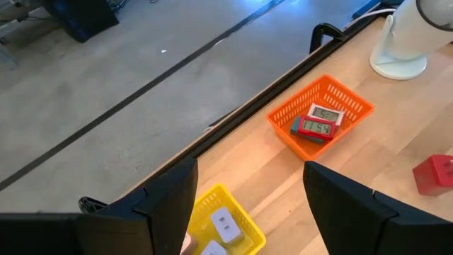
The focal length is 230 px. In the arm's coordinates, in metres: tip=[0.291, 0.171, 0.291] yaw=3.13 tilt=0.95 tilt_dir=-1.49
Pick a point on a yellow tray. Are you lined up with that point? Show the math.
Yellow tray: at (217, 198)
Spot straight below the gripper: (260, 244)
Offset right in the picture ~ -0.065 m
Offset up in the picture ~ 0.073 m
Picture right, in the arm's axes = (cos(yaw), sin(yaw)) = (cos(3.13), sin(3.13)) = (-1.000, 0.012)
Picture up, in the arm's axes = (-sin(yaw), cos(yaw)) = (-0.012, -1.000)
Move = offset right * picture right + offset up * picture up = -0.065 * (-1.000, 0.012) + 0.073 * (-0.012, -1.000) = (0.064, -0.074) m
Goal = tip + move = (0.291, 0.171) + (0.064, -0.074) = (0.355, 0.097) m
Length of the move = sqrt(0.064**2 + (-0.074)**2) = 0.098 m
Lined up (within 0.02 m)? 0.098 >= 0.02, so no
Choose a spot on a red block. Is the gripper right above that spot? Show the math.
Red block: at (433, 173)
Spot straight below the gripper: (260, 244)
Offset right in the picture ~ 0.257 m
Offset up in the picture ~ 0.088 m
Picture right, in the arm's axes = (cos(yaw), sin(yaw)) = (cos(3.13), sin(3.13)) = (-1.000, 0.012)
Picture up, in the arm's axes = (-sin(yaw), cos(yaw)) = (-0.012, -1.000)
Move = offset right * picture right + offset up * picture up = 0.257 * (-1.000, 0.012) + 0.088 * (-0.012, -1.000) = (-0.258, -0.085) m
Goal = tip + move = (0.291, 0.171) + (-0.258, -0.085) = (0.033, 0.086) m
Length of the move = sqrt((-0.258)**2 + (-0.085)**2) = 0.272 m
Lined up (within 0.02 m)? 0.272 >= 0.02, so no
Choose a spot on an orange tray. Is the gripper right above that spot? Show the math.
Orange tray: at (326, 93)
Spot straight below the gripper: (260, 244)
Offset right in the picture ~ 0.154 m
Offset up in the picture ~ 0.274 m
Picture right, in the arm's axes = (cos(yaw), sin(yaw)) = (cos(3.13), sin(3.13)) = (-1.000, 0.012)
Picture up, in the arm's axes = (-sin(yaw), cos(yaw)) = (-0.012, -1.000)
Move = offset right * picture right + offset up * picture up = 0.154 * (-1.000, 0.012) + 0.274 * (-0.012, -1.000) = (-0.157, -0.272) m
Goal = tip + move = (0.291, 0.171) + (-0.157, -0.272) = (0.134, -0.101) m
Length of the move = sqrt((-0.157)**2 + (-0.272)**2) = 0.314 m
Lined up (within 0.02 m)? 0.314 >= 0.02, so no
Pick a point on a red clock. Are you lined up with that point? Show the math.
Red clock: at (316, 127)
Spot straight below the gripper: (260, 244)
Offset right in the picture ~ 0.116 m
Offset up in the picture ~ 0.191 m
Picture right, in the arm's axes = (cos(yaw), sin(yaw)) = (cos(3.13), sin(3.13)) = (-1.000, 0.012)
Picture up, in the arm's axes = (-sin(yaw), cos(yaw)) = (-0.012, -1.000)
Move = offset right * picture right + offset up * picture up = 0.116 * (-1.000, 0.012) + 0.191 * (-0.012, -1.000) = (-0.118, -0.190) m
Goal = tip + move = (0.291, 0.171) + (-0.118, -0.190) = (0.173, -0.019) m
Length of the move = sqrt((-0.118)**2 + (-0.190)**2) = 0.224 m
Lined up (within 0.02 m)? 0.224 >= 0.02, so no
